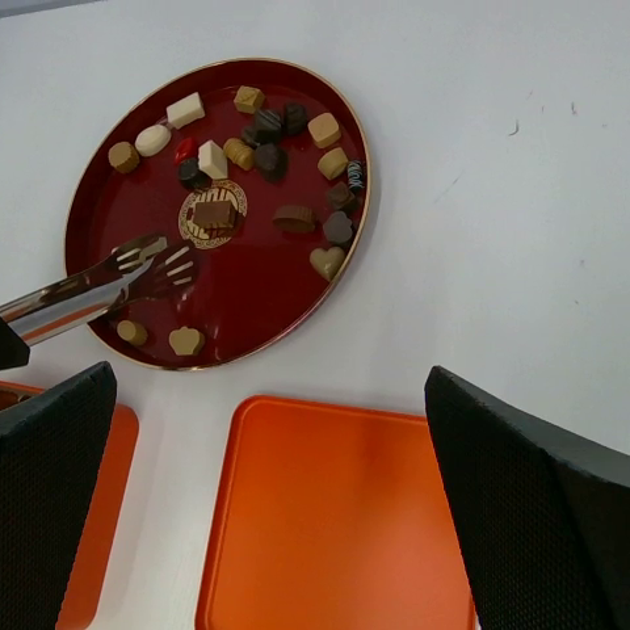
Tell me: which way should the gripper move sideways to avoid the round red plate at [256, 288], left or right?
right
If the gripper's fingertips can go 200 mm, is the chocolate at [271, 158] close enough to reach in a straight line?
No
With the round red plate at [256, 288] as the reference, is the chocolate at [271, 158] down or up on screen?
up
